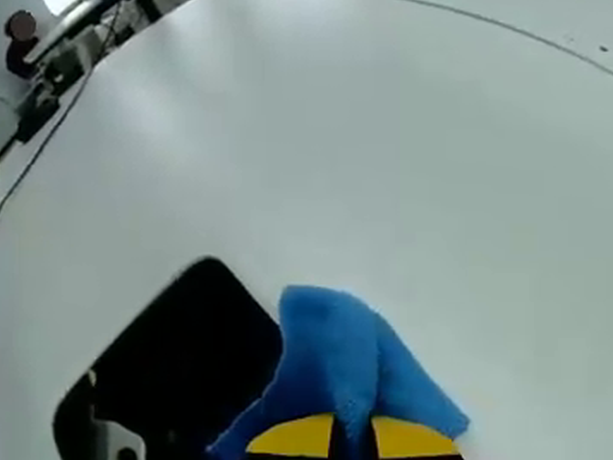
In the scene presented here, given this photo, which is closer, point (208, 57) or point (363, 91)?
point (363, 91)

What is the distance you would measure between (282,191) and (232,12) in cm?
38.8

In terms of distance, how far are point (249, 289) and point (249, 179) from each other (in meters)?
0.076

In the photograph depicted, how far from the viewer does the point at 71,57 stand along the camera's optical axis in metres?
1.707

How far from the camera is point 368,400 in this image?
0.357ft

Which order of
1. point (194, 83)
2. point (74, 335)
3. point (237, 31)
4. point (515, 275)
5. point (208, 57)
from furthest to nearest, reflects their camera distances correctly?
1. point (237, 31)
2. point (208, 57)
3. point (194, 83)
4. point (74, 335)
5. point (515, 275)

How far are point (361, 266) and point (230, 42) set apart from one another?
0.332 metres

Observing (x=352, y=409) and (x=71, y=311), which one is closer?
(x=352, y=409)

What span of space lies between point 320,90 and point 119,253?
0.605 ft

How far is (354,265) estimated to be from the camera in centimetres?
16.8

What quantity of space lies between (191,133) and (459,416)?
26.7cm

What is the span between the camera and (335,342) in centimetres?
12.3

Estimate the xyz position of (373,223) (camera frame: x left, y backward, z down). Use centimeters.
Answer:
(-3.3, -17.7, -0.3)

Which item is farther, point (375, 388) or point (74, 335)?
point (74, 335)

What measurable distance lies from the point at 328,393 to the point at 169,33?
1.901 feet

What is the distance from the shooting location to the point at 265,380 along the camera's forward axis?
14.3cm

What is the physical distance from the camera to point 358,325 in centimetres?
12.9

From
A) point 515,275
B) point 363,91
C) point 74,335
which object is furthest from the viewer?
point 363,91

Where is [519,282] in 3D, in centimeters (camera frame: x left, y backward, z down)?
(-9.3, -13.8, 2.2)

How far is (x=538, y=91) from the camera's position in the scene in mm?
198

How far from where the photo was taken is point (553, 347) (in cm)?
11.7

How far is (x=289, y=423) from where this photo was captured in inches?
3.80

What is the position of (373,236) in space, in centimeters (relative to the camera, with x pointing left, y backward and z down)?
(-3.2, -17.3, 0.3)
